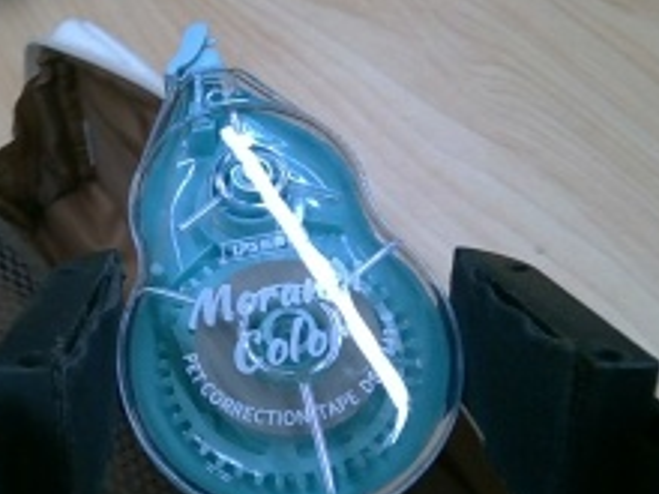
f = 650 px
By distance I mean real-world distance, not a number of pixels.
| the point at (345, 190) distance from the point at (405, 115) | 21.8 cm |
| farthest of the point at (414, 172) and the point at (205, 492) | The point at (414, 172) |
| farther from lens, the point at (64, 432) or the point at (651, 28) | The point at (651, 28) |
